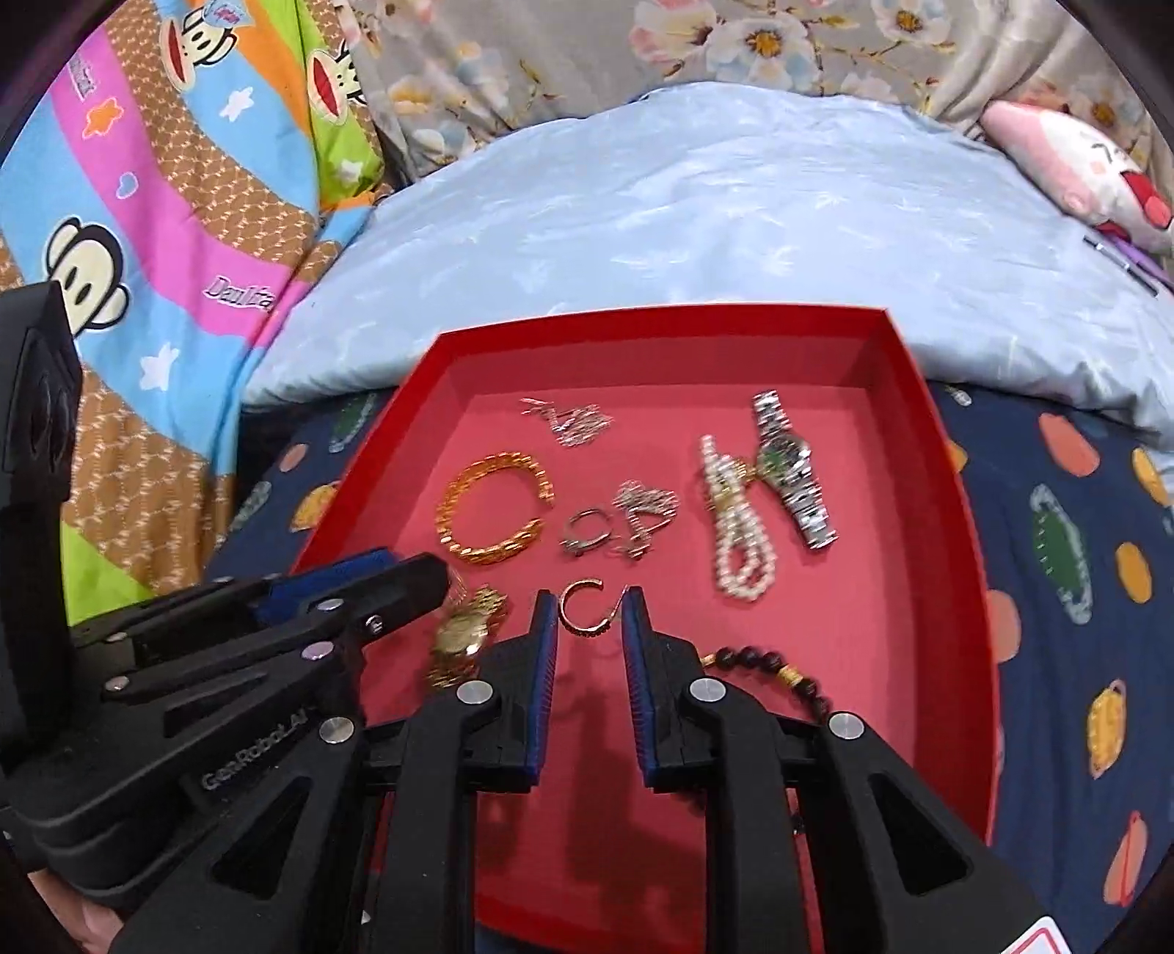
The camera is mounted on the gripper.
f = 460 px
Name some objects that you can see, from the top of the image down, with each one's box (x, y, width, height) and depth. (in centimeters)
red tray: [298, 305, 700, 649], 13.4 cm
silver wristwatch: [753, 390, 84, 160], 17.7 cm
pearl bracelet: [701, 435, 75, 167], 16.5 cm
gold bracelet: [435, 452, 119, 113], 19.3 cm
gold wristwatch: [428, 586, 82, 102], 16.0 cm
black bead bracelet: [701, 646, 131, 78], 13.3 cm

